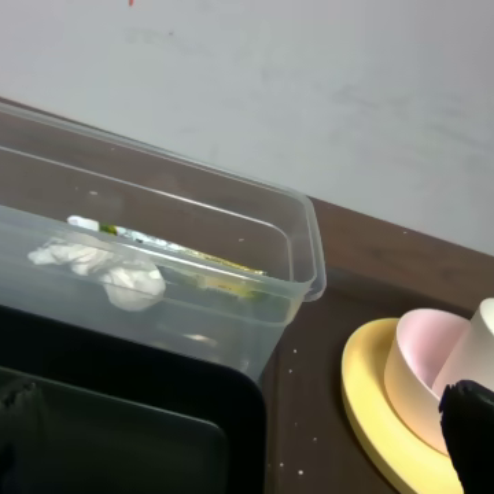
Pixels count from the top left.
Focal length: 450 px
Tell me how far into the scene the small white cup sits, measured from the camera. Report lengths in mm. Around 288 mm
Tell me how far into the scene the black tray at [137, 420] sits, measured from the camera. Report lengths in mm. Around 264 mm
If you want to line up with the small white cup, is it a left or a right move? Right
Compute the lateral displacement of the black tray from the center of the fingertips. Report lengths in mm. Left: 62 mm
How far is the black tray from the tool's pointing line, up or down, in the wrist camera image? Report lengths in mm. Down: 136 mm
